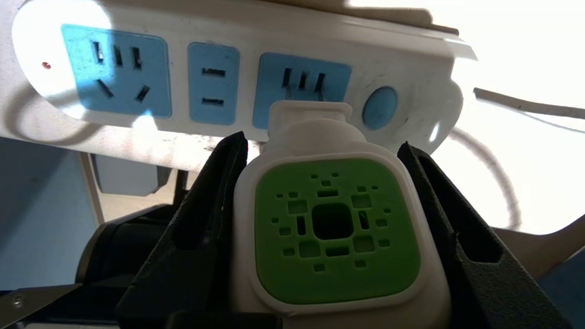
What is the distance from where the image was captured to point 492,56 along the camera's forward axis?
0.482ft

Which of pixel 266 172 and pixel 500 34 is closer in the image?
pixel 266 172

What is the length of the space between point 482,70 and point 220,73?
0.377 feet

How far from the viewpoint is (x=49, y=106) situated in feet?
0.543

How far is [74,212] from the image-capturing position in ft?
3.756

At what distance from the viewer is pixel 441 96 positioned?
0.140 m

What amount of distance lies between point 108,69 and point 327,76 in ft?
0.276

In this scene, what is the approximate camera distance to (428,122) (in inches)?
5.82

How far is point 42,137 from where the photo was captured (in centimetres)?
18.1

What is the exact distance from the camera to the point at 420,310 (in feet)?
0.233

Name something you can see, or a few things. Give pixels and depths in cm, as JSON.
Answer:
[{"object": "round button", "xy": [380, 108], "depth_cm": 14.2}]

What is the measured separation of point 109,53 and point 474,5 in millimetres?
142

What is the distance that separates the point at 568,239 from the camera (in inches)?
46.22

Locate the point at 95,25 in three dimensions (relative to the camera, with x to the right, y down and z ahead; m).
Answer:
(-0.070, -0.050, 0.121)

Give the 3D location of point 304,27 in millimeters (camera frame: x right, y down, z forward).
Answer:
(5, -51, 127)

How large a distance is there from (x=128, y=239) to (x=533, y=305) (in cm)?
45.5

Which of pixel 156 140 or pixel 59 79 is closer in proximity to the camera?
pixel 59 79

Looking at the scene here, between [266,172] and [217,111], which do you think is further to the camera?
[217,111]
